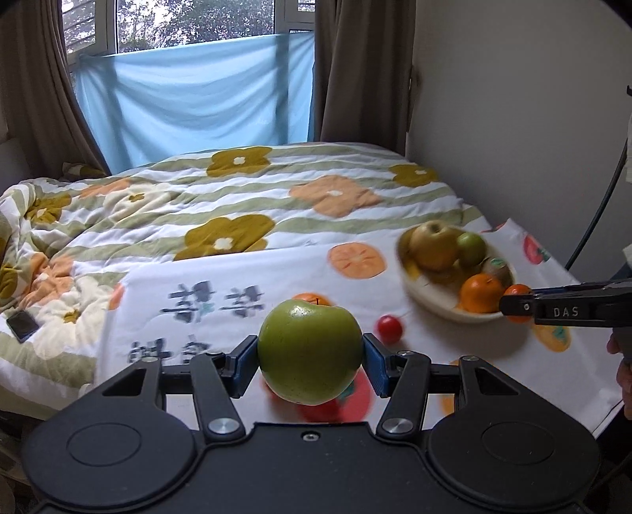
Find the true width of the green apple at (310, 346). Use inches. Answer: 1.9 inches.
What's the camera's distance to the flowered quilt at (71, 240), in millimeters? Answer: 759 millimeters.
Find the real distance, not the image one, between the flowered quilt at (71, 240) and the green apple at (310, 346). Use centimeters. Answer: 105.3 centimeters.
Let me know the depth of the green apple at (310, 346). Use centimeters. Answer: 12.3 centimeters.
